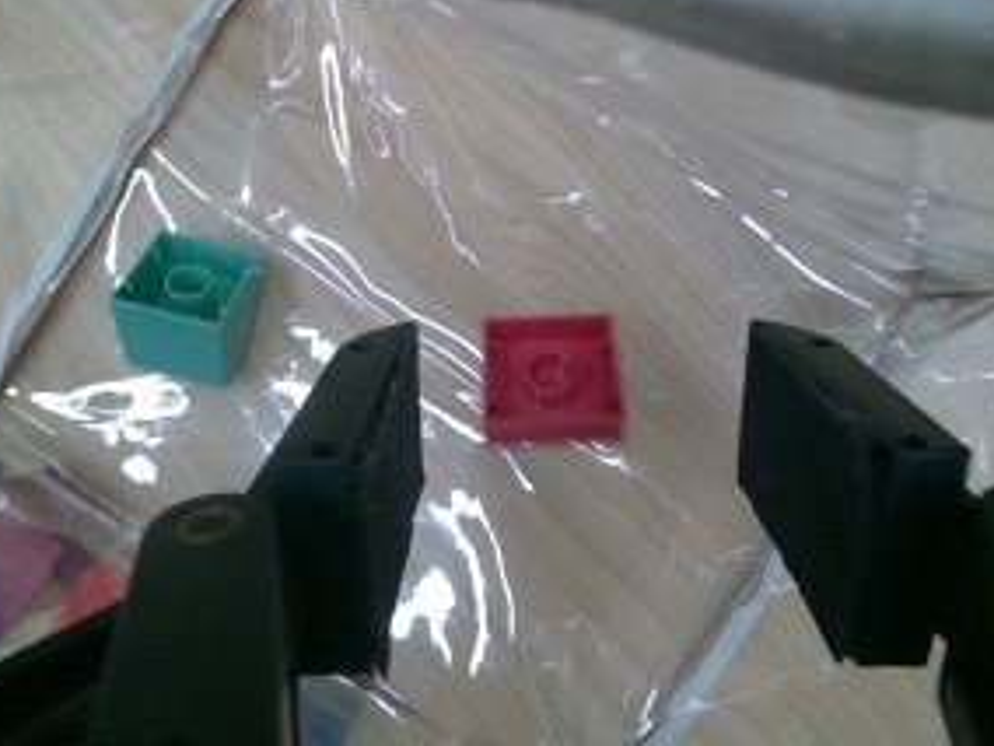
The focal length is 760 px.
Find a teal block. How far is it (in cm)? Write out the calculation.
Position in the image: (190, 299)
Opposite edges: (168, 374), (202, 238)
Size in pixels = √((202 - 168)² + (374 - 238)²) = 140 px
Real size ≈ 4.1 cm
Distance from the camera = focal length · real size / size in pixels = 760 · 4.1 / 140 = 22.3 cm
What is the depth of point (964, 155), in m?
0.232
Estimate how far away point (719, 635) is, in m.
0.231
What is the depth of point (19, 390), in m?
0.242
